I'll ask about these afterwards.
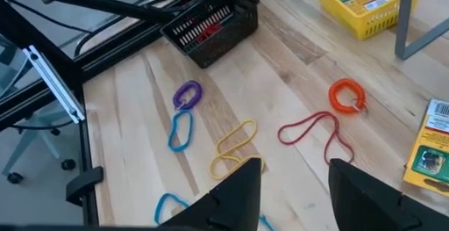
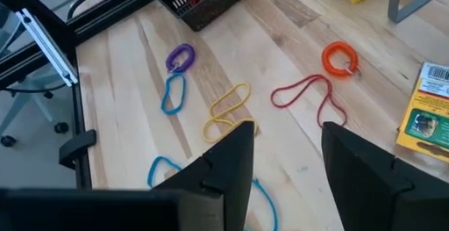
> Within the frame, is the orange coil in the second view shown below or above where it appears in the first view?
above
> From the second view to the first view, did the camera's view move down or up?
up
